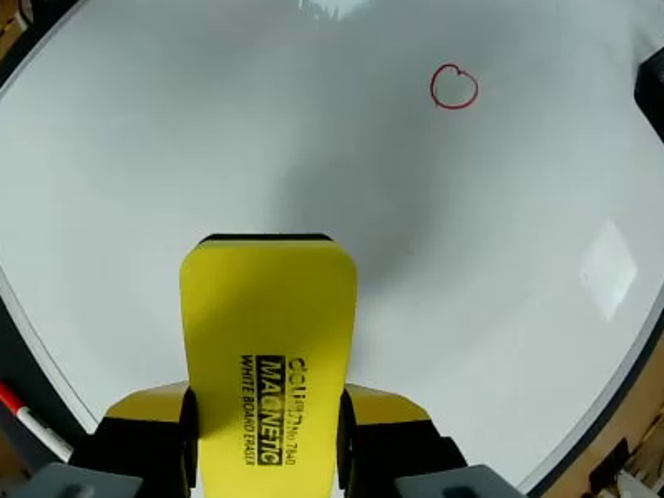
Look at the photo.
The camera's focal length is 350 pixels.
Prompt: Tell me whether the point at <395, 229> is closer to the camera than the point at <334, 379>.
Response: no

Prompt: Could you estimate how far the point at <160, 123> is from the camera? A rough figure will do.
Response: Close to 20 cm.

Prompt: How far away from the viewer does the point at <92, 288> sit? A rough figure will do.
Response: Depth: 20 cm.

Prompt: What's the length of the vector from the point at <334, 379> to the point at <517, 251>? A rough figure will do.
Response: 17 cm

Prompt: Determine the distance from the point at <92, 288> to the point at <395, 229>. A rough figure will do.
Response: I get 20 cm.

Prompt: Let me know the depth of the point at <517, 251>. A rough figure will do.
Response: The depth is 20 cm.

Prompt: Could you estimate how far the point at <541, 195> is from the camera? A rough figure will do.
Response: Depth: 21 cm.

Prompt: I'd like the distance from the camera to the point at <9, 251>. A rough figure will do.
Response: About 20 cm from the camera.

